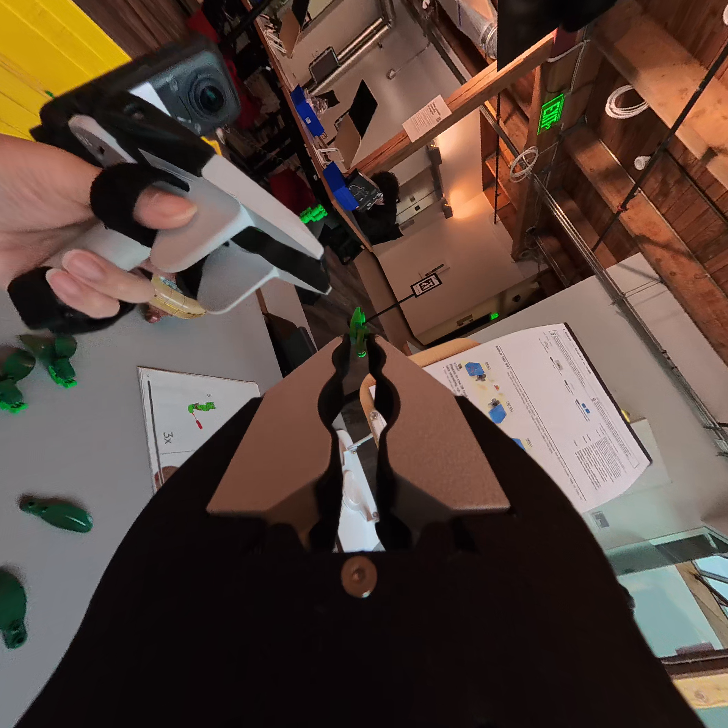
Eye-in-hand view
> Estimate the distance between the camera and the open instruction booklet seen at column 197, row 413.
36.7 centimetres.
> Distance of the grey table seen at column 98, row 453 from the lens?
26.4 centimetres.
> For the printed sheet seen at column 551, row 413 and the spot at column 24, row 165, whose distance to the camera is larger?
The printed sheet seen at column 551, row 413.
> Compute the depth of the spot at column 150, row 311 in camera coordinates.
35.9 centimetres.
